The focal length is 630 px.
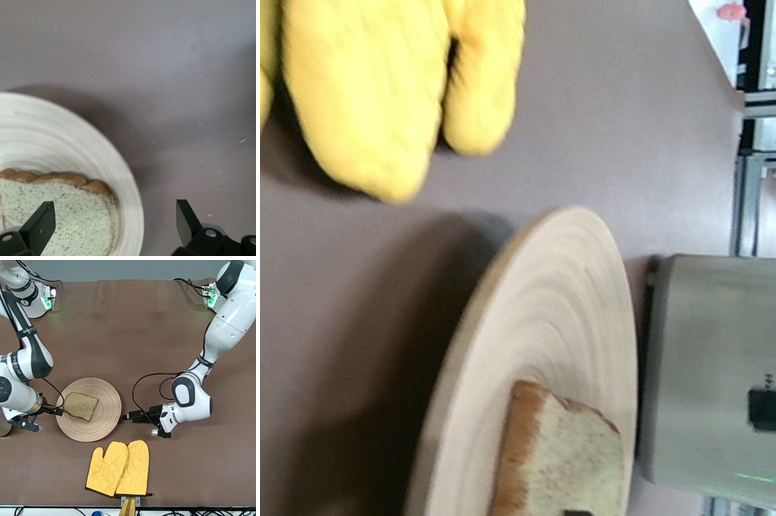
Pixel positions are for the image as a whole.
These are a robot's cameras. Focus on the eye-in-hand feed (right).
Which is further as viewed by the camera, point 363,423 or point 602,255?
point 602,255

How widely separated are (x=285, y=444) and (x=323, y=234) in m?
0.070

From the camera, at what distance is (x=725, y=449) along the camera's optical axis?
61.2 centimetres

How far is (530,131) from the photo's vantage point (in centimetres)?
36.1

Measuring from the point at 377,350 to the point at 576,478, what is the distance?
16.6 centimetres

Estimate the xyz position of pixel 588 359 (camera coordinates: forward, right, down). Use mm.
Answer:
(395, 43, 63)

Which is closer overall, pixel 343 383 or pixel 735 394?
pixel 343 383

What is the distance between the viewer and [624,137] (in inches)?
21.62

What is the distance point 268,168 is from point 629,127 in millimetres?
421

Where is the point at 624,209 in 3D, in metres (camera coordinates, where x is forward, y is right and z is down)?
(0.557, 0.088, -0.041)

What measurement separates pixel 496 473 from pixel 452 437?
3.74 inches

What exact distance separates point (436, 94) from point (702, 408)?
48.7 cm

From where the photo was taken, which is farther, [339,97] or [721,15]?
[721,15]

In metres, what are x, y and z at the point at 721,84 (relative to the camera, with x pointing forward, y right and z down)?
(1.052, 0.313, -0.267)

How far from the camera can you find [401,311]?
248mm

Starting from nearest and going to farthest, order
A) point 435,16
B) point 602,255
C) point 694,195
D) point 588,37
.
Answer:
point 435,16 → point 602,255 → point 588,37 → point 694,195

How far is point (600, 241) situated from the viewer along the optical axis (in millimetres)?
357

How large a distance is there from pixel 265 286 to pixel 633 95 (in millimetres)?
443

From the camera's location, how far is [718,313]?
61.6 centimetres

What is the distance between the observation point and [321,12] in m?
0.159

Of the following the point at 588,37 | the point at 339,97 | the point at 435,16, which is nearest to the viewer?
the point at 339,97

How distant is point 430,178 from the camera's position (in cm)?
26.4

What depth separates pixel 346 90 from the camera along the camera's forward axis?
16.9 cm
